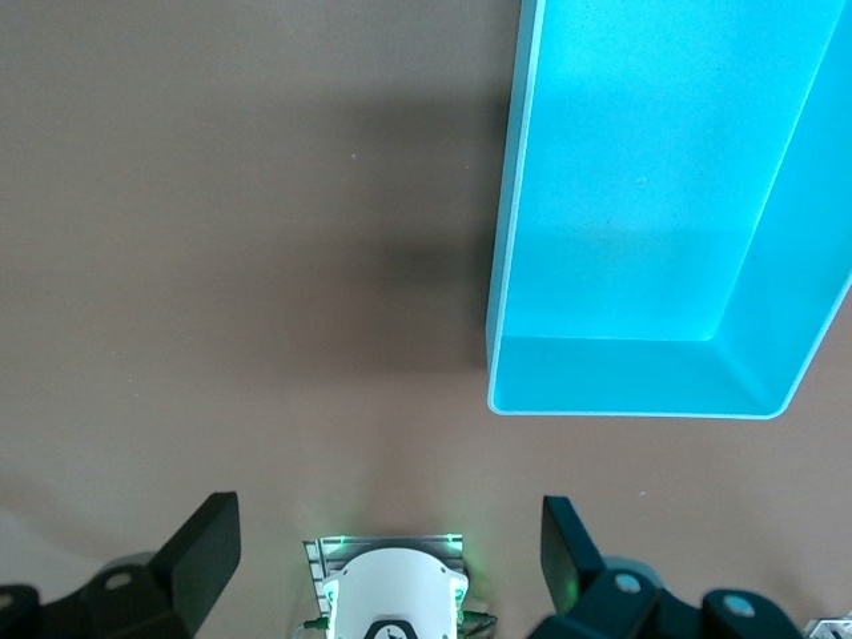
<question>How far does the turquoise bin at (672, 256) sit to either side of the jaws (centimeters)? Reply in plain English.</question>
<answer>About 22.4 cm right.</answer>
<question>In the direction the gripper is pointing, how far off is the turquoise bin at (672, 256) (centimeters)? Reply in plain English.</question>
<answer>Estimated 28.9 cm.</answer>
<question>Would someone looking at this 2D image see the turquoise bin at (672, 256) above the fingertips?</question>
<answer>Yes.</answer>
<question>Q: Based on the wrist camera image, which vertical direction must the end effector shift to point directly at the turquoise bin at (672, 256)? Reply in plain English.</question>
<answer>Up, toward the turquoise bin at (672, 256).</answer>
